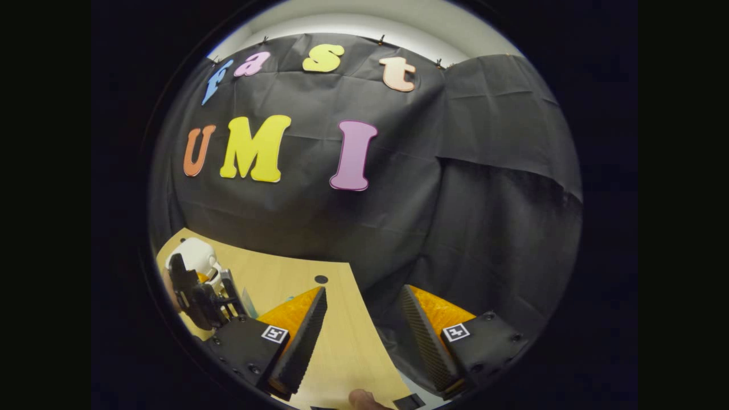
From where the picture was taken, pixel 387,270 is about 93.8 cm away.
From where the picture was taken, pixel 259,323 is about 6.3 cm away.
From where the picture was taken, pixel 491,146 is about 62.5 cm away.
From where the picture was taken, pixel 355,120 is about 68.8 cm away.
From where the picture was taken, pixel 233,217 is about 62.7 cm away.
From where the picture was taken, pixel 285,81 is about 55.0 cm away.
